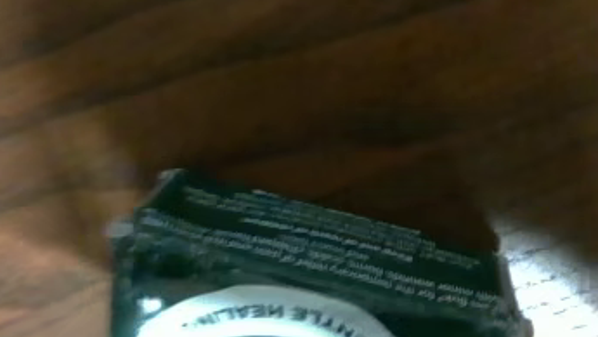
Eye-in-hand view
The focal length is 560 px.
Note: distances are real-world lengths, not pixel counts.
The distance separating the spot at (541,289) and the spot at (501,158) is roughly 3 cm.
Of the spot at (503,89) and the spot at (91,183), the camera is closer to the spot at (503,89).
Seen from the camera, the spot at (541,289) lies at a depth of 10 cm.
